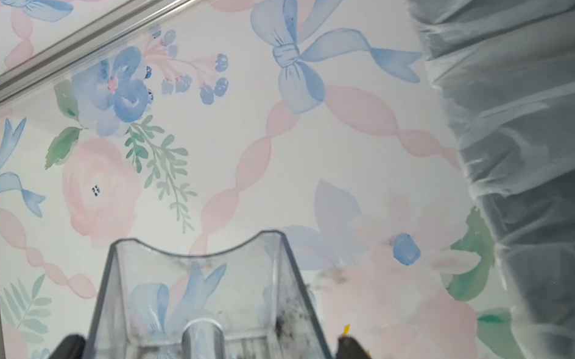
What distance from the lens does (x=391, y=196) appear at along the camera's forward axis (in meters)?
0.478

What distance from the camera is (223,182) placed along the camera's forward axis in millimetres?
523

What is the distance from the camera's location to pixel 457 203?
464 mm

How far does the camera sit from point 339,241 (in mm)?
491

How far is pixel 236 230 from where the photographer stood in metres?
0.519

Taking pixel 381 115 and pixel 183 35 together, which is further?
pixel 183 35

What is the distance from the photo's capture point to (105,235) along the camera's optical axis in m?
0.569

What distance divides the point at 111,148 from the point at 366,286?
1.244 ft

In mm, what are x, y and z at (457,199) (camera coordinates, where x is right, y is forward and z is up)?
(170, 463, -15)

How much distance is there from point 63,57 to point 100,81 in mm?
66

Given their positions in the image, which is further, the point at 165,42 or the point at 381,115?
the point at 165,42

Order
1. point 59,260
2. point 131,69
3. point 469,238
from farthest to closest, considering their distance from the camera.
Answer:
point 59,260, point 131,69, point 469,238

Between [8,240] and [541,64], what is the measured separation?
71.8cm

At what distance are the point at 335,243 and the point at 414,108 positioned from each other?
165mm

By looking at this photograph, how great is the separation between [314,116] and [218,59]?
145 millimetres

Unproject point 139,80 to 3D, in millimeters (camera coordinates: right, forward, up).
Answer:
(-213, 549, 133)

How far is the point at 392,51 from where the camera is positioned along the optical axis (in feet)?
1.537

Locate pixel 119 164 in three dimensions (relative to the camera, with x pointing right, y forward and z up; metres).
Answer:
(-0.244, 0.562, 0.020)

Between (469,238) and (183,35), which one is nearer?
(469,238)

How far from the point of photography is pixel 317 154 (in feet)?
1.620

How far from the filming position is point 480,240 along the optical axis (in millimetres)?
461

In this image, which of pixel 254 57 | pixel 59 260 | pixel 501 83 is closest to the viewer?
pixel 501 83

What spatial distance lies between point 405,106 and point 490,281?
181 millimetres
